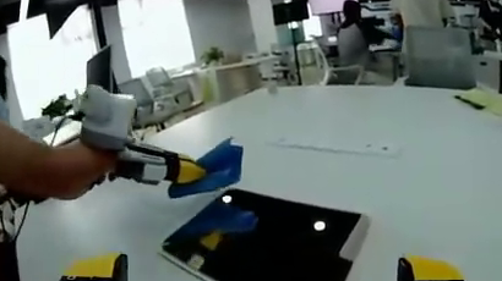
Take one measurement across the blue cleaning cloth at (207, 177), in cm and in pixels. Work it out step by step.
Real size ≈ 11.0 cm
Endpoints: (183, 196), (243, 151)
Size in pixels = √((243 - 183)² + (196 - 151)²) = 75 px
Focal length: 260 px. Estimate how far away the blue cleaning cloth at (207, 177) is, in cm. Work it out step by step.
Depth = focal length · real size / size in pixels = 260 · 11.0 / 75 = 38.1 cm
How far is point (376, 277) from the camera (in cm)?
20.8
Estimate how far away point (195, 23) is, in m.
5.247
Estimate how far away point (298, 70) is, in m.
3.865
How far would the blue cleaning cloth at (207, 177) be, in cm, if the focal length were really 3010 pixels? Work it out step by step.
Depth = focal length · real size / size in pixels = 3010 · 11.0 / 75 = 441.5 cm
